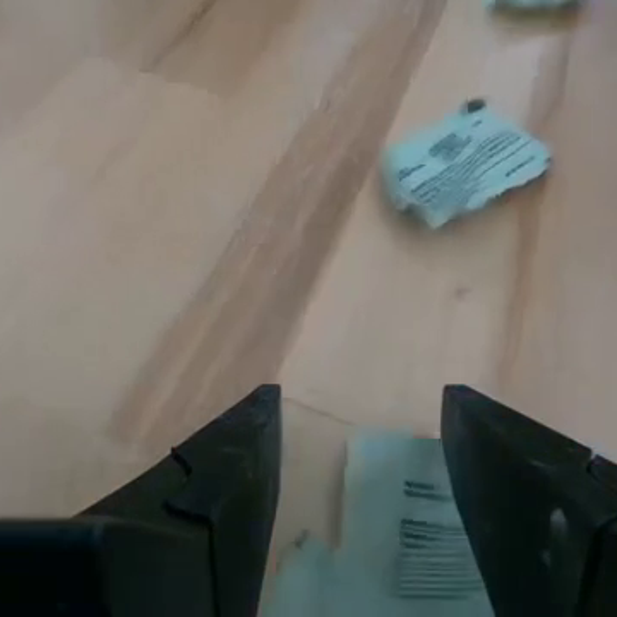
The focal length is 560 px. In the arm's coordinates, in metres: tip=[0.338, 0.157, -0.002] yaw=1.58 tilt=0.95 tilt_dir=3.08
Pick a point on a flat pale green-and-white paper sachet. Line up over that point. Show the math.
Flat pale green-and-white paper sachet: at (415, 504)
Spot straight below the gripper: (353, 419)
Error right in the image: about 0.012 m
Error up in the image: about -0.017 m
Image right, in the arm's axes = (cos(yaw), sin(yaw)) = (cos(1.58), sin(1.58)) = (-0.009, 1.000)
Image up, in the arm's axes = (-sin(yaw), cos(yaw)) = (-1.000, -0.009)
Move = error right * image right + error up * image up = 0.012 * (-0.009, 1.000) + (-0.017) * (-1.000, -0.009) = (0.017, 0.012) m
Target = tip + move = (0.338, 0.157) + (0.017, 0.012) = (0.355, 0.169) m
Length of the move = sqrt(0.017^2 + 0.012^2) = 0.021 m
Lined up to begin with (within 0.02 m)? 0.021 >= 0.02, so no
